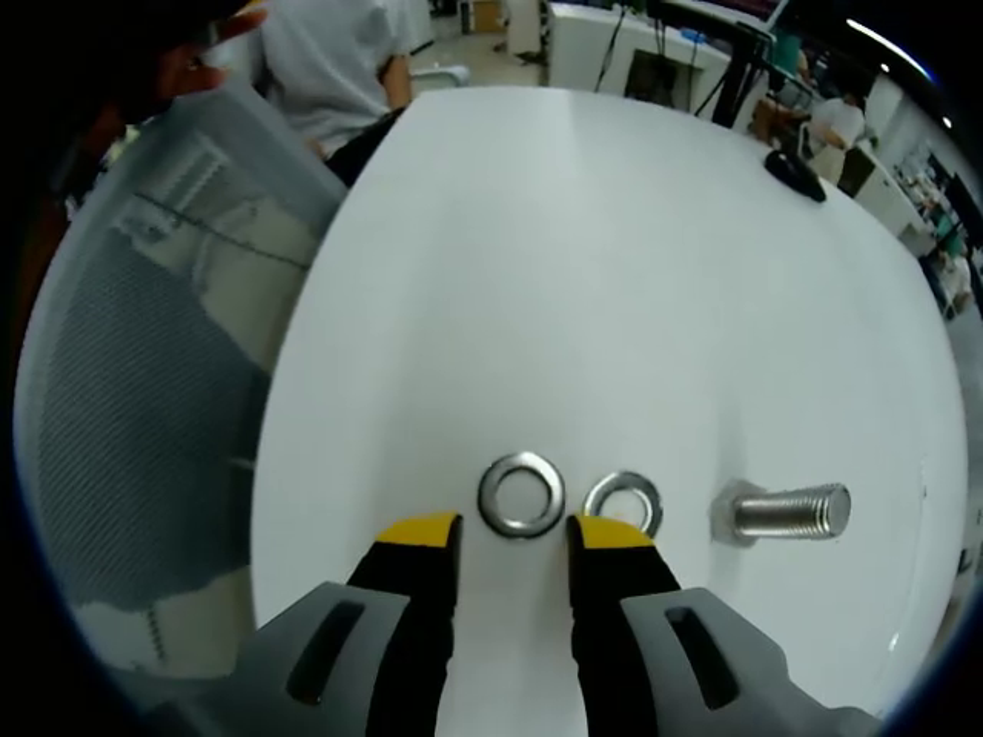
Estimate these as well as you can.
1. Quick one: tapping the small washer located at x=527, y=461 to move it farther from the small metal bolt located at x=748, y=513. left or right side, as seen in the image? Return JSON.
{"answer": "right"}
2. Suppose the small metal bolt located at x=748, y=513 and a cup placed at the exact middle of the image trade positions. Which way does the cup travel, right or left? Return JSON.
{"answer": "right"}
